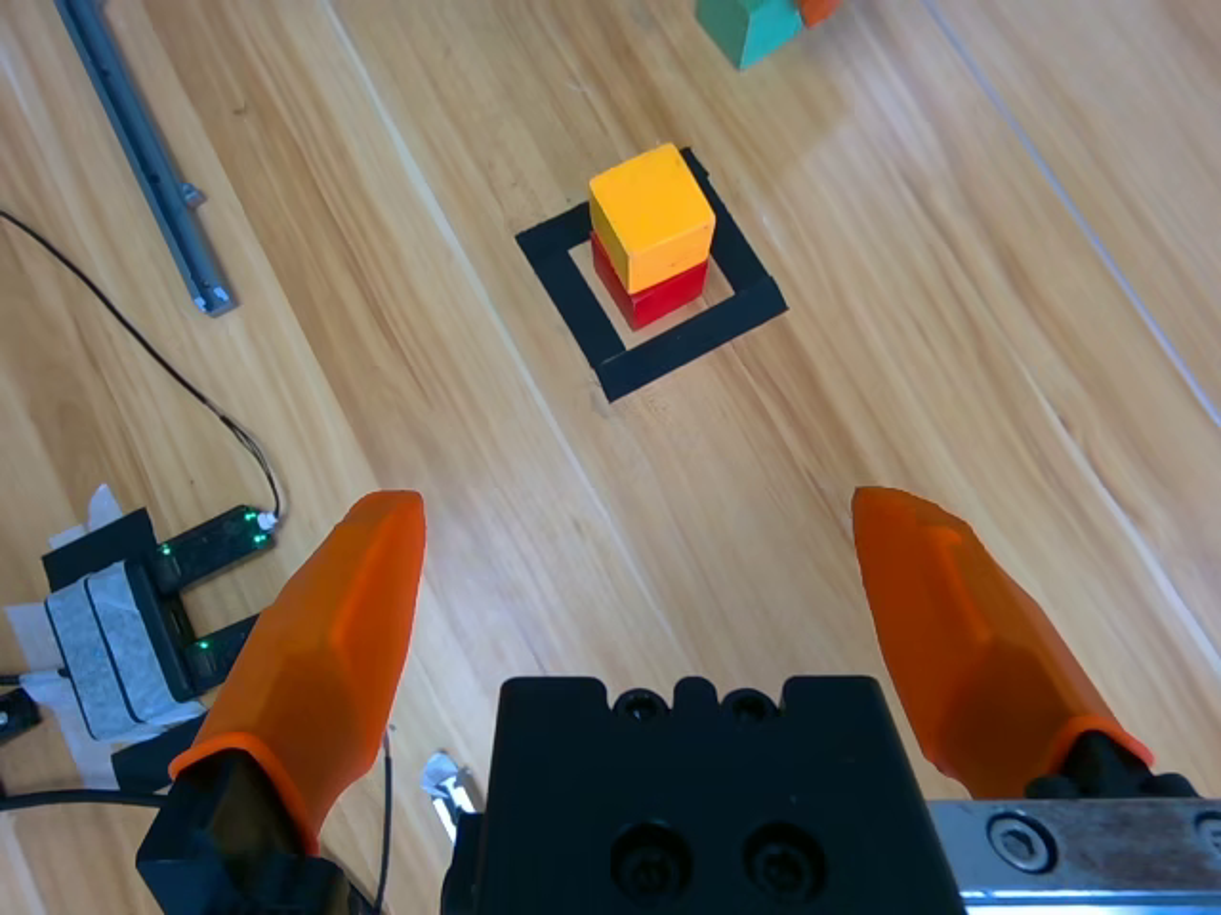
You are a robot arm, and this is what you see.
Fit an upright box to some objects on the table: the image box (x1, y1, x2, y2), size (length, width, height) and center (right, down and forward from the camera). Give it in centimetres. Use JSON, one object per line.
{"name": "black electronic device", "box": [42, 505, 275, 702], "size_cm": [11.1, 8.5, 1.9], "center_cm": [-21.2, 5.1, 35.3]}

